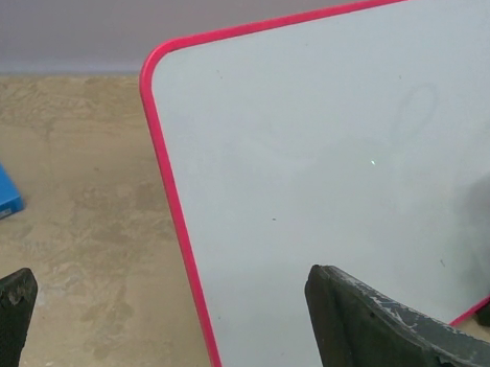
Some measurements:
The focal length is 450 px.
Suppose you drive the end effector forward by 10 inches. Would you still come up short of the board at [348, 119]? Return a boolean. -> False
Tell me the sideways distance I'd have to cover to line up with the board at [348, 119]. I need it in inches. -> right by 4
